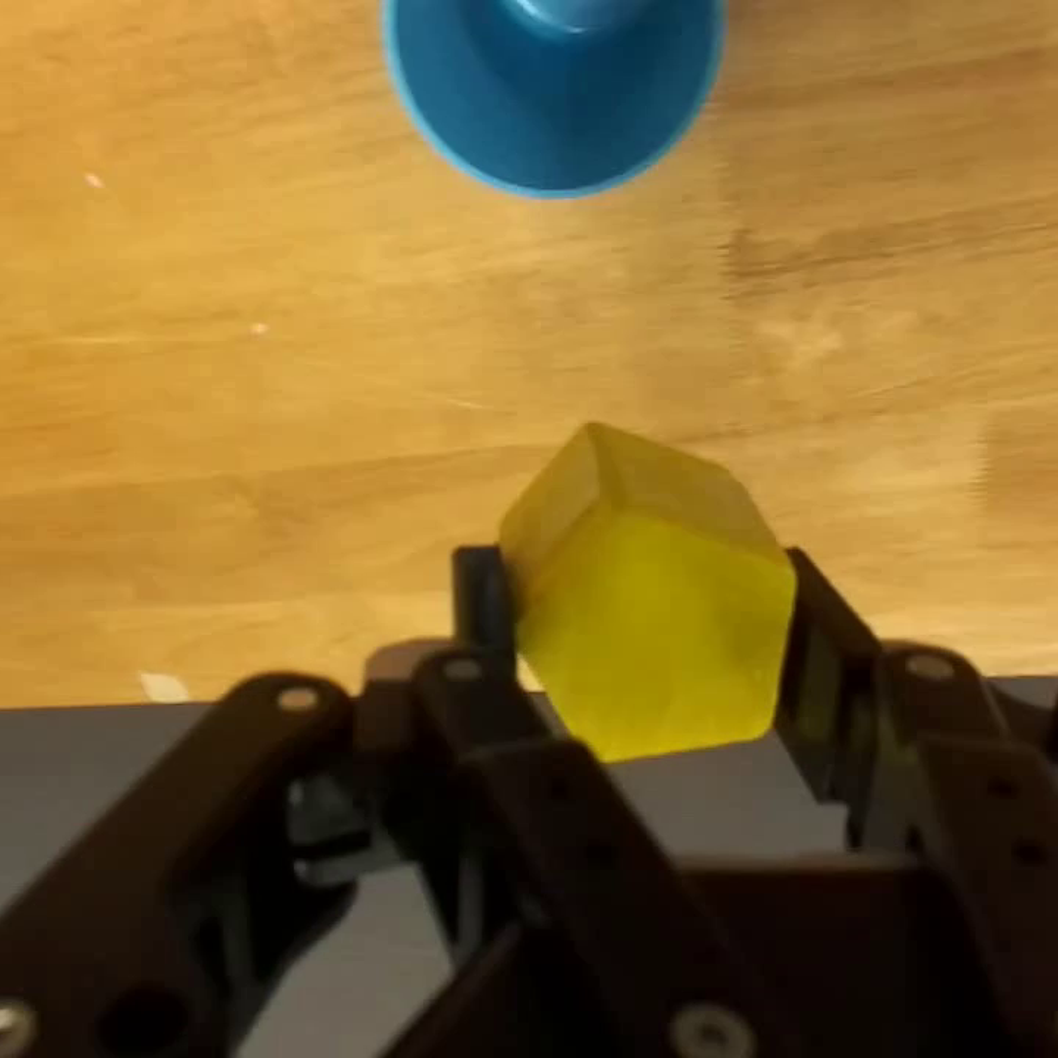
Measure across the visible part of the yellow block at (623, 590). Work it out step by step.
True span ≈ 3.8 cm
Edge pixels: (514, 608), (791, 563)
Span in pixels = sqrt((791 - 514)^2 + (608 - 563)^2) = 281 px
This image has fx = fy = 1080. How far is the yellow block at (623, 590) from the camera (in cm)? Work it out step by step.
Distance from the camera = focal length * true span / span in pixels = 1080 * 3.8 / 281 = 14.6 cm
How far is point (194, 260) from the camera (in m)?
0.418
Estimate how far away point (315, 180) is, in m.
0.385
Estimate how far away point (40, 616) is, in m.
0.595
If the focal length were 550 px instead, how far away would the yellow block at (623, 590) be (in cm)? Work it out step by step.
Distance from the camera = focal length * true span / span in pixels = 550 * 3.8 / 281 = 7.4 cm
